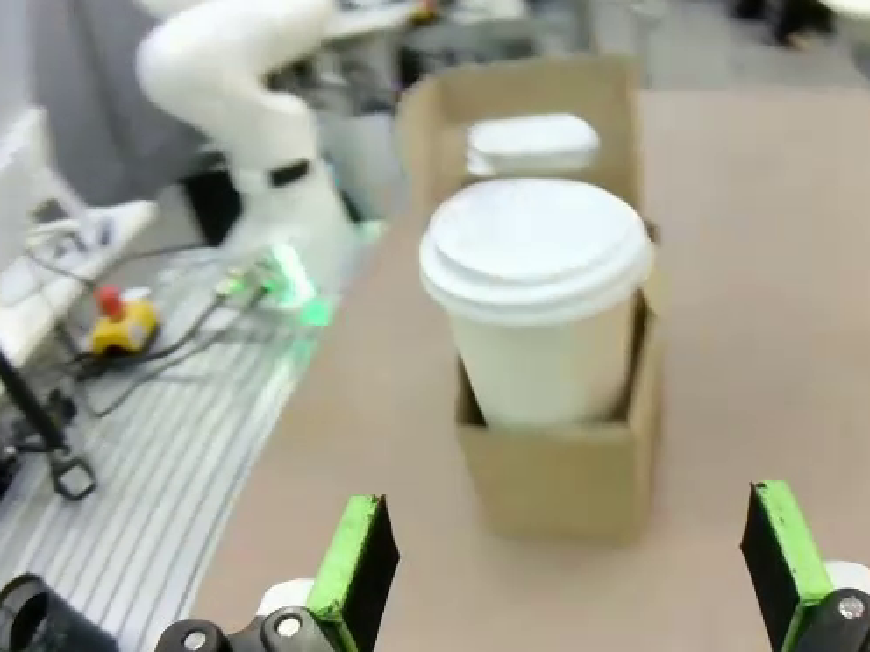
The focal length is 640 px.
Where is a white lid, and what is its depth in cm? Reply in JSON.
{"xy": [514, 251], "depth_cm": 23.3}
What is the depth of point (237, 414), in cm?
65.9
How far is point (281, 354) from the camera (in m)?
0.73
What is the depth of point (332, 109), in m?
2.24
